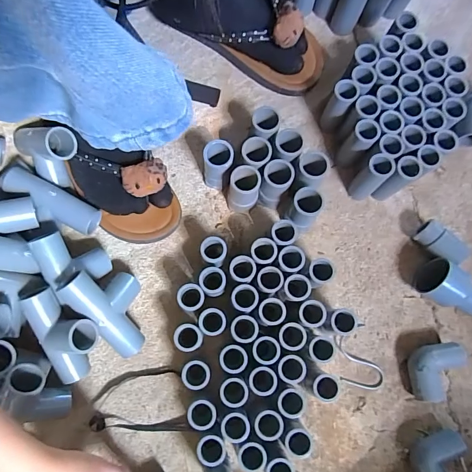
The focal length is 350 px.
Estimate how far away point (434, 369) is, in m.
0.371
